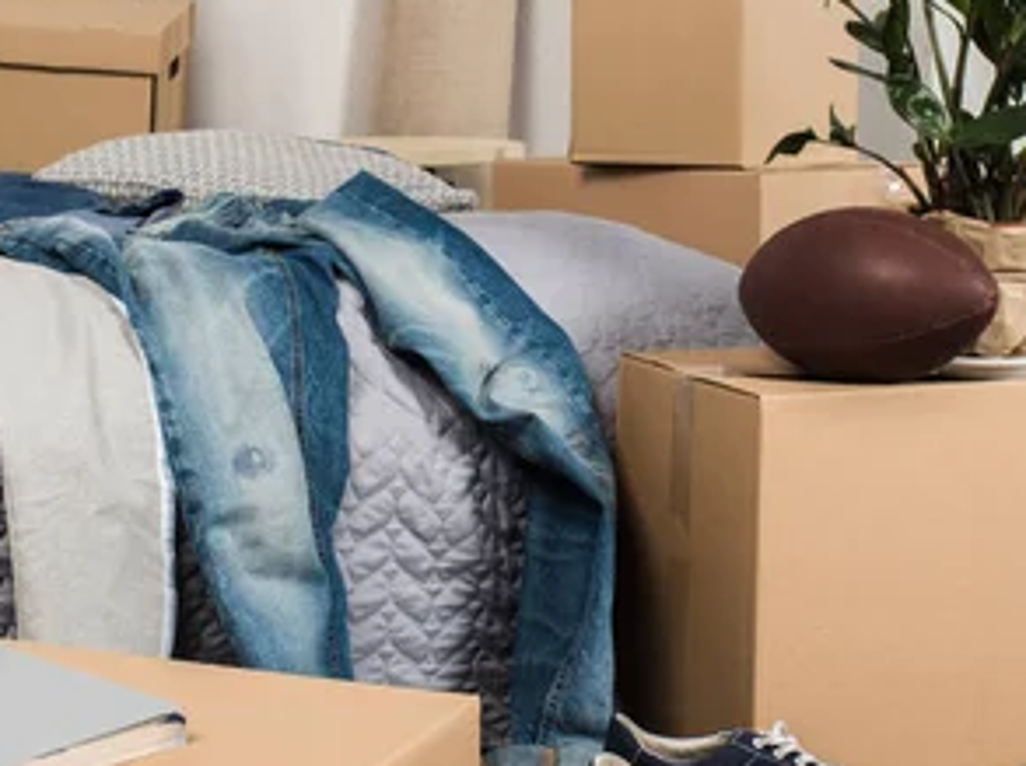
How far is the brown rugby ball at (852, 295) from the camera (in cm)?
168.4
